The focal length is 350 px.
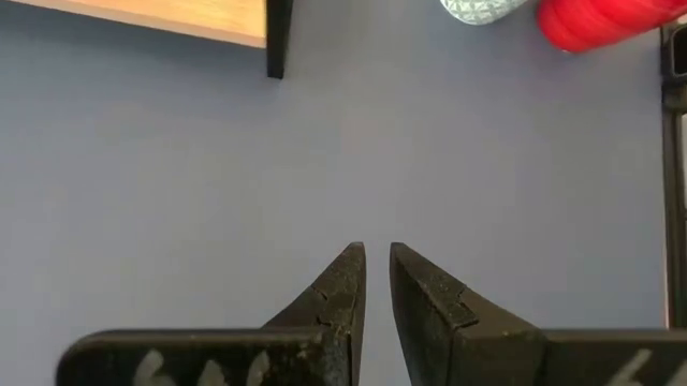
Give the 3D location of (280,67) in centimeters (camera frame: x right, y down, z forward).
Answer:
(-4.1, -8.0, 21.4)

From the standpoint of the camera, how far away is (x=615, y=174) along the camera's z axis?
276 millimetres

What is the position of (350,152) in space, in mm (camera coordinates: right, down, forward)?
(3, -30, 236)

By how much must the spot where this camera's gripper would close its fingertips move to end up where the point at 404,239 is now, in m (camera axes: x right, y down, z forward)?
(0.029, 0.010, 0.127)

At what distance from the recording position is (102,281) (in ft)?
0.654

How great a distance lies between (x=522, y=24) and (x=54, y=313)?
0.373 m

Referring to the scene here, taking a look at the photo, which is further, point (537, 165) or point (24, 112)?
point (537, 165)

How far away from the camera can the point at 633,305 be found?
267 mm

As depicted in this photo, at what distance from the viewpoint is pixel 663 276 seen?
0.275 m

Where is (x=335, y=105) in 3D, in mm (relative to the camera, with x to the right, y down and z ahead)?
(-8, -62, 237)

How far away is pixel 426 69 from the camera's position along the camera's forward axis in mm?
253

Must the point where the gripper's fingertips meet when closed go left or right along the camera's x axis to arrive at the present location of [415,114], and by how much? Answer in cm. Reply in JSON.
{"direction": "right", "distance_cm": 3.9}

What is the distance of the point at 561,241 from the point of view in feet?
0.854

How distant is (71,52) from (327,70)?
157 mm

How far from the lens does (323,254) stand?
225 millimetres

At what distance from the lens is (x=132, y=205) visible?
20.6 cm

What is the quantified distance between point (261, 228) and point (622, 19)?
0.264 meters

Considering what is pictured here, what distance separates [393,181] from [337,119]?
0.057 metres

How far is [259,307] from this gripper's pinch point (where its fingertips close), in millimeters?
132

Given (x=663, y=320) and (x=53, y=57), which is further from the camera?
(x=663, y=320)

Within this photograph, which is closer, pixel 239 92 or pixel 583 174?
pixel 239 92

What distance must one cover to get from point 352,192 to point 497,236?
0.111 meters

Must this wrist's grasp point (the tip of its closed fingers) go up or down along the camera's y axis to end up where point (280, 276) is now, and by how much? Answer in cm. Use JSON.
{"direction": "down", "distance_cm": 3.1}

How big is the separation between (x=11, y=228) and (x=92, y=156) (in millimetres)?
58

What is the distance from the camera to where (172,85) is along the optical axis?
21.7 centimetres
